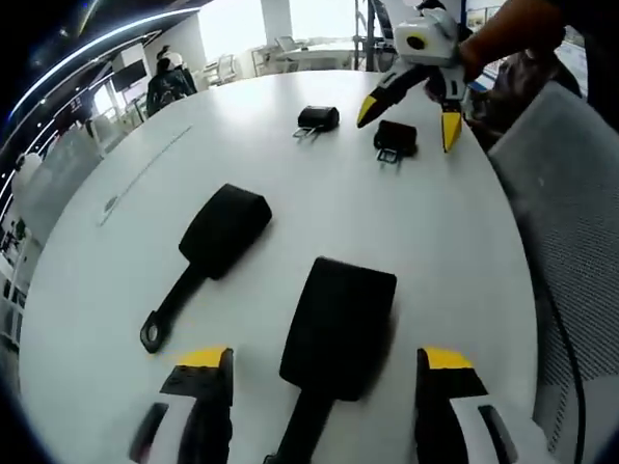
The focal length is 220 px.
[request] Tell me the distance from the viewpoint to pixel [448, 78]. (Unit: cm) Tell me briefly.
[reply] Looking through the camera, pixel [448, 78] is about 17.8 cm away.
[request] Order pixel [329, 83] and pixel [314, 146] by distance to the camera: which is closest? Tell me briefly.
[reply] Between pixel [329, 83] and pixel [314, 146], the one more in the foreground is pixel [314, 146].
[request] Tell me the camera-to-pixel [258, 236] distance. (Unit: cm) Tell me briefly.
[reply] The range from the camera to pixel [258, 236] is 18.7 cm.
